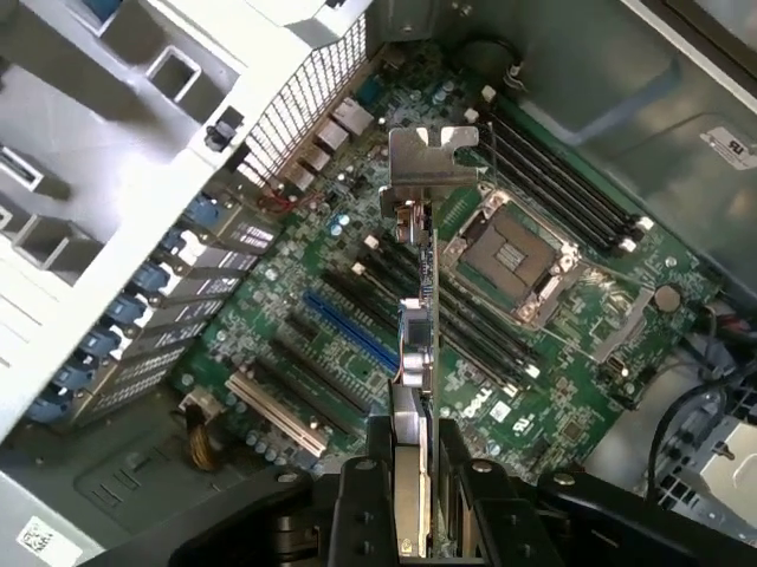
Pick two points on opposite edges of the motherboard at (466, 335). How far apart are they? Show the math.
Physical size ≈ 29.0 cm
Edge pixels: (285, 206), (603, 434)
Size in pixels = √((603 - 285)² + (434 - 206)²) = 391 px
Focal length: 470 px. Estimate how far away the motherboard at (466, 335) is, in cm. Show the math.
Depth = focal length · physical size / size in pixels = 470 · 29.0 / 391 = 34.9 cm
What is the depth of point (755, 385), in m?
0.34
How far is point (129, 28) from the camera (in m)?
0.33
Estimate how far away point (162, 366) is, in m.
0.32
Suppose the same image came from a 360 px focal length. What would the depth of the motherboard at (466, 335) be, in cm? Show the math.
Depth = focal length · physical size / size in pixels = 360 · 29.0 / 391 = 26.7 cm
